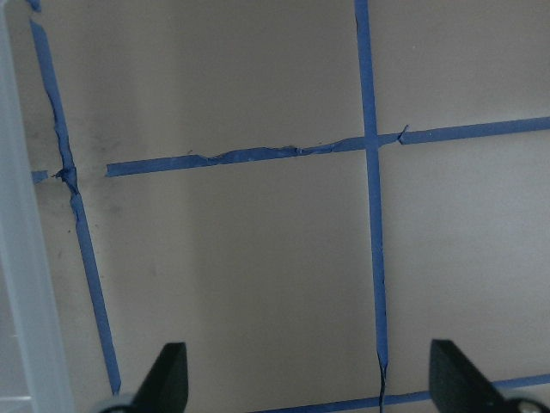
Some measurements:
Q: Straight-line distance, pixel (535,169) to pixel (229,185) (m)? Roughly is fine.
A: About 0.25 meters.
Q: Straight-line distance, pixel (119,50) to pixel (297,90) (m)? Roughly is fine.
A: About 0.14 meters.
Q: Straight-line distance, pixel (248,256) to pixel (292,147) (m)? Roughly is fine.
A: About 0.10 meters.
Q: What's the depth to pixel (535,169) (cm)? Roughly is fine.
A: About 33 centimeters.
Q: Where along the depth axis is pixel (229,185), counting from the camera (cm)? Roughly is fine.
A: About 32 centimeters.
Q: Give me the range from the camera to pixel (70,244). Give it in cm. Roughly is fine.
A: About 32 centimeters.
